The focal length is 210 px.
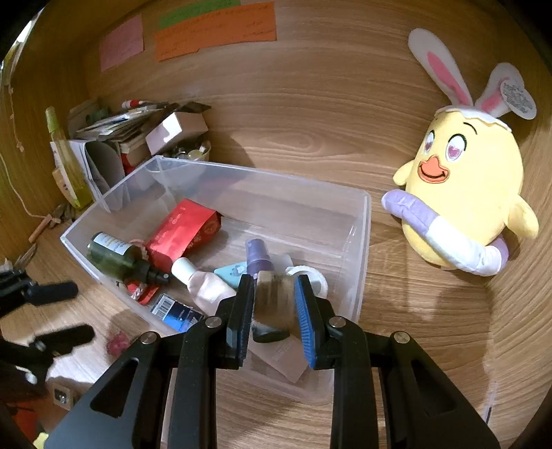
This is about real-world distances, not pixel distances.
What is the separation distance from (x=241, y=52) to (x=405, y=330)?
0.377 metres

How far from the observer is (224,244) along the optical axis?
9.12 inches

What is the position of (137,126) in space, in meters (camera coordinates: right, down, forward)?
(-0.202, -0.153, 0.245)

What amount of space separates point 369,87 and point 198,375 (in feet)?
1.013

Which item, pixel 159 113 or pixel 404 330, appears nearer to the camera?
pixel 404 330

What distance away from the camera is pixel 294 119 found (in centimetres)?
26.9

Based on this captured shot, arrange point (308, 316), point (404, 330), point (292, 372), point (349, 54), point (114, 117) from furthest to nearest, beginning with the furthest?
point (114, 117) > point (349, 54) > point (404, 330) > point (292, 372) > point (308, 316)

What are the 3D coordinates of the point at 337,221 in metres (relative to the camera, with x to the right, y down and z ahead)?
(0.063, -0.007, 0.201)

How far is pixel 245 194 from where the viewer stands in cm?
22.1

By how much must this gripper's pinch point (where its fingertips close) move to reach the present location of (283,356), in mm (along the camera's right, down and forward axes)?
(7, 58, 9)

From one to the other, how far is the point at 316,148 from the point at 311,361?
0.282 meters

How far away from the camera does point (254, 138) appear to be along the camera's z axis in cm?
30.5

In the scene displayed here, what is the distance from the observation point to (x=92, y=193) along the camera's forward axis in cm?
28.1

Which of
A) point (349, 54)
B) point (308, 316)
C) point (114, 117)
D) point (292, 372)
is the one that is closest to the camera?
point (308, 316)

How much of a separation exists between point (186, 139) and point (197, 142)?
0.023 meters

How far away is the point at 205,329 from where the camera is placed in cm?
7.3

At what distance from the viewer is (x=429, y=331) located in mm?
143

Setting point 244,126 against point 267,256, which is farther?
point 244,126

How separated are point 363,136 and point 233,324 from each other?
0.918 ft

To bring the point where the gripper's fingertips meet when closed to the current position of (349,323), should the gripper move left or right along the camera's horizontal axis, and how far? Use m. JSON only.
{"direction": "right", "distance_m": 0.030}

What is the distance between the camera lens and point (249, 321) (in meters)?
0.088

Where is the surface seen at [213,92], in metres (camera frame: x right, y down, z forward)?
(-0.089, -0.209, 0.267)

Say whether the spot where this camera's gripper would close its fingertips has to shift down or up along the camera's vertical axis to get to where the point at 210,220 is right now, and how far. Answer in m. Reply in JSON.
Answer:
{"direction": "up", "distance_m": 0.046}

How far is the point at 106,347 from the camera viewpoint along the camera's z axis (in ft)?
0.442

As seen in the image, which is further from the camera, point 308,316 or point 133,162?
point 133,162

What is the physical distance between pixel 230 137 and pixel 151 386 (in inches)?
13.14

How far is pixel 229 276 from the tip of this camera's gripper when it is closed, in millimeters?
65
